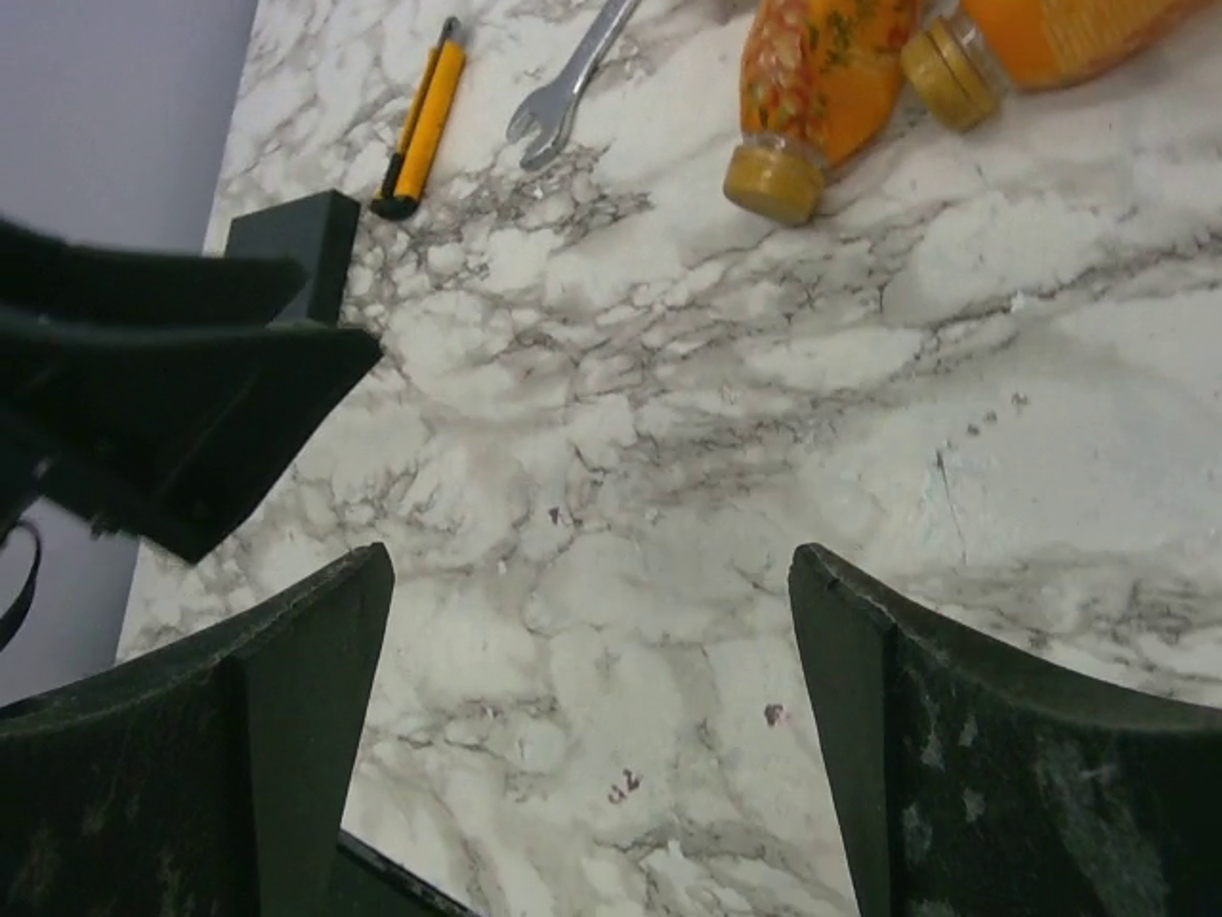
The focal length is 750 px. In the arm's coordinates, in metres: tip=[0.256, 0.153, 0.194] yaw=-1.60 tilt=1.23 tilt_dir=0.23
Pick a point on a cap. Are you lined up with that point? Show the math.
Cap: pixel (936, 62)
Spot straight below the gripper: (885, 614)
Gap right in the image ~ 0.056 m
Gap up in the image ~ 0.193 m
Image right, in the arm's axes = (cos(yaw), sin(yaw)) = (cos(-1.60), sin(-1.60)) = (-0.029, -1.000)
Image up, in the arm's axes = (-sin(yaw), cos(yaw)) = (1.000, -0.029)
Move = gap right * image right + gap up * image up = 0.056 * (-0.029, -1.000) + 0.193 * (1.000, -0.029) = (0.191, -0.062) m
Target = tip + move = (0.256, 0.153) + (0.191, -0.062) = (0.447, 0.091) m
Distance to move = sqrt(0.191**2 + (-0.062)**2) = 0.201 m
Lined up (within 0.02 m)? 0.201 >= 0.02, so no
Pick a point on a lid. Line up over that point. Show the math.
Lid: pixel (770, 182)
Spot straight below the gripper: (885, 614)
Gap right in the image ~ -0.012 m
Gap up in the image ~ 0.172 m
Image right, in the arm's axes = (cos(yaw), sin(yaw)) = (cos(-1.60), sin(-1.60)) = (-0.029, -1.000)
Image up, in the arm's axes = (-sin(yaw), cos(yaw)) = (1.000, -0.029)
Move = gap right * image right + gap up * image up = -0.012 * (-0.029, -1.000) + 0.172 * (1.000, -0.029) = (0.172, 0.007) m
Target = tip + move = (0.256, 0.153) + (0.172, 0.007) = (0.428, 0.160) m
Distance to move = sqrt(0.172**2 + 0.007**2) = 0.172 m
Lined up before moving (within 0.02 m)? 0.172 >= 0.02, so no
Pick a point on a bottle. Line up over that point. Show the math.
Bottle: pixel (821, 81)
Spot straight below the gripper: (885, 614)
Gap right in the image ~ 0.016 m, ignoring height (the point only appears left of the landing spot because of the viewpoint)
Gap up in the image ~ 0.202 m
Image right, in the arm's axes = (cos(yaw), sin(yaw)) = (cos(-1.60), sin(-1.60)) = (-0.029, -1.000)
Image up, in the arm's axes = (-sin(yaw), cos(yaw)) = (1.000, -0.029)
Move = gap right * image right + gap up * image up = 0.016 * (-0.029, -1.000) + 0.202 * (1.000, -0.029) = (0.202, -0.022) m
Target = tip + move = (0.256, 0.153) + (0.202, -0.022) = (0.458, 0.131) m
Distance to move = sqrt(0.202**2 + (-0.022)**2) = 0.203 m
Lined up before moving (within 0.02 m)? 0.203 >= 0.02, so no
